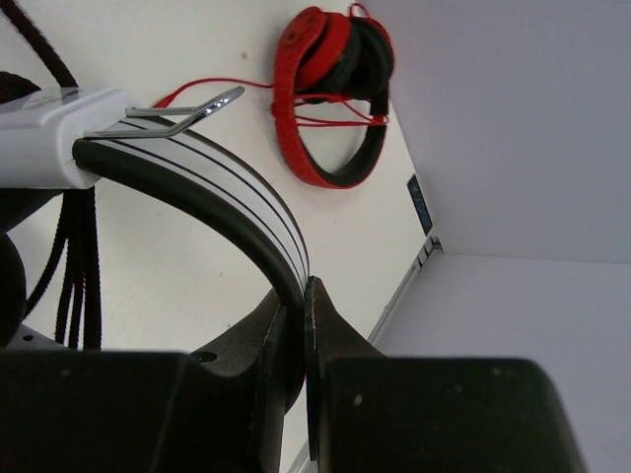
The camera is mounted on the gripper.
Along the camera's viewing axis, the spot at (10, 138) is 8.2 cm out.
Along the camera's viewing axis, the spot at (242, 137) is 38.7 cm out.
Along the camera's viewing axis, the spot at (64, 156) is 8.4 cm out.
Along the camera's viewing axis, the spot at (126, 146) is 9.0 cm out.
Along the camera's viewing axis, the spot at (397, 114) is 57.6 cm out.
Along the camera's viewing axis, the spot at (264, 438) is 6.4 cm out.
